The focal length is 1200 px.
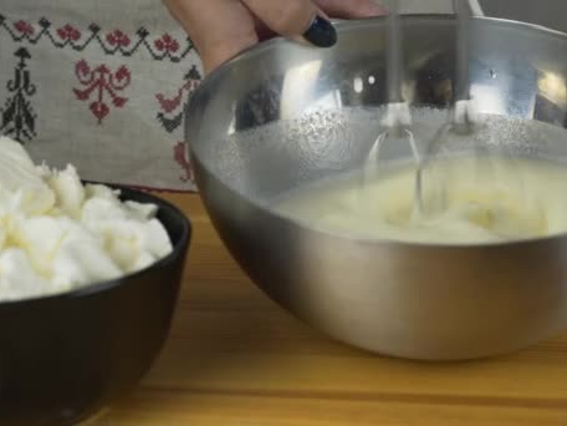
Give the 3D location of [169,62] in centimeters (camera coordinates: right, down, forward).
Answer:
(-13, -17, 137)

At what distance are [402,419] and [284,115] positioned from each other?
1.00 feet

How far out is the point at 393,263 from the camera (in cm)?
65

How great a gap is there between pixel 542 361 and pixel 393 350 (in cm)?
11

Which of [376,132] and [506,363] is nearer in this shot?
[506,363]

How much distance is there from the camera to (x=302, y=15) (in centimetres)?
91

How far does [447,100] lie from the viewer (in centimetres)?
96

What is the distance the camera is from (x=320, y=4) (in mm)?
1046

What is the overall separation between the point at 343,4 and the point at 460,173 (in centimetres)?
25

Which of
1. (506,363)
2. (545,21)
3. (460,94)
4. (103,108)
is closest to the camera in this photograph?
(506,363)

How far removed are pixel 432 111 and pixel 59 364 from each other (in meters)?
0.42

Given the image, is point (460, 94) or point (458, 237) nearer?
point (458, 237)

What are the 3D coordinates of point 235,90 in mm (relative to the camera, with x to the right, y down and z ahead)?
(-36, -92, 906)

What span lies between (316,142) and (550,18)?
1.02 m

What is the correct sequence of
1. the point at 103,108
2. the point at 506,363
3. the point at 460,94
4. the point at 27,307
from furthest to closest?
the point at 103,108, the point at 460,94, the point at 506,363, the point at 27,307

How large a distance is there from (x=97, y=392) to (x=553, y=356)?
11.6 inches

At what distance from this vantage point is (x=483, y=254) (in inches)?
25.4

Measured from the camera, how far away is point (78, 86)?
1393mm

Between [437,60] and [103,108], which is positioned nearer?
[437,60]

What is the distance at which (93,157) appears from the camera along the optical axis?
1.44 m

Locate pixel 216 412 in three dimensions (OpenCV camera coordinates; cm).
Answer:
(-4, 12, 72)

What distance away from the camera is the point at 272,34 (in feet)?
3.33

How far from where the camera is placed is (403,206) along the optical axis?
824 millimetres
